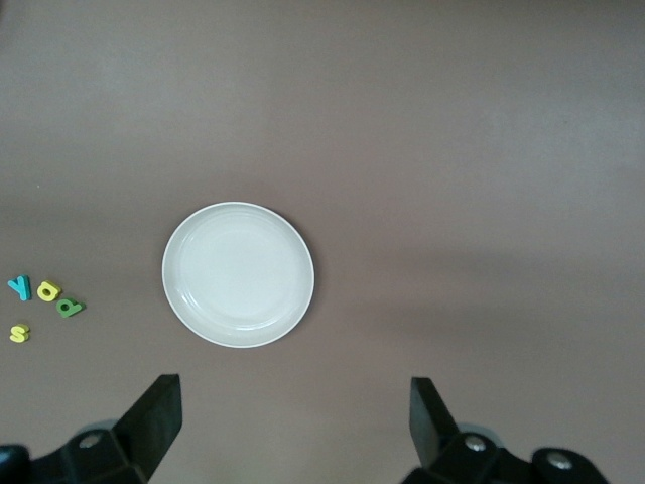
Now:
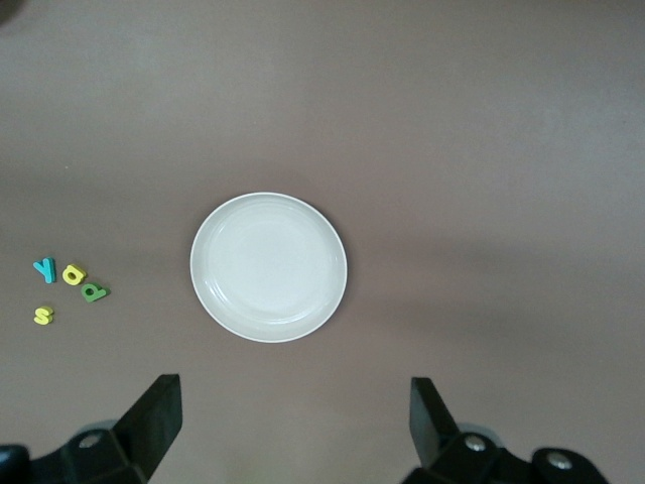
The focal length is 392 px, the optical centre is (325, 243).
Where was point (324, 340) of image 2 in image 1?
[296, 343]
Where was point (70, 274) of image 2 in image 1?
[44, 291]
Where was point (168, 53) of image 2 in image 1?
[133, 74]
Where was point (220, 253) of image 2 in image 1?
[191, 263]
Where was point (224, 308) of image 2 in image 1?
[197, 316]
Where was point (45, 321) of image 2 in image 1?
[21, 338]
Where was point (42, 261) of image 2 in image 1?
[17, 279]
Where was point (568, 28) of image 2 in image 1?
[507, 38]
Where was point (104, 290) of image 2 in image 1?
[79, 305]
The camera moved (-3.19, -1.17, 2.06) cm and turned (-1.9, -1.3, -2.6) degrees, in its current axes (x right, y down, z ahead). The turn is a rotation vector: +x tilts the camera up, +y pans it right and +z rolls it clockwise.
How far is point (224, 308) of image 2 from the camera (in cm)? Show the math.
In image 1: (197, 316)
Lens distortion: small
Without the rotation = (197, 316) rotated by (1.9, 1.3, 2.6) degrees = (205, 297)
Shift in x = 205 − 224 = -19 px
Pixels from centre = 205 − 325 = -120 px
Depth = (focal length × move right − pixels from centre × move ahead) / shift = (392 × (-3.19) − (-120) × 2.06) / (-19) = (-1250.48 − (-247.2)) / (-19) = -1003.28 / (-19) = 52.8 cm
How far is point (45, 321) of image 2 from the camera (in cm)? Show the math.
In image 1: (21, 338)
Lens distortion: small
Without the rotation = (21, 338) rotated by (1.9, 1.3, 2.6) degrees = (33, 310)
Shift in x = 33 − 45 = -12 px
Pixels from centre = 33 − 325 = -292 px
Depth = (focal length × move right − pixels from centre × move ahead) / shift = (392 × (-3.19) − (-292) × 2.06) / (-12) = (-1250.48 − (-601.52)) / (-12) = -648.96 / (-12) = 54.1 cm
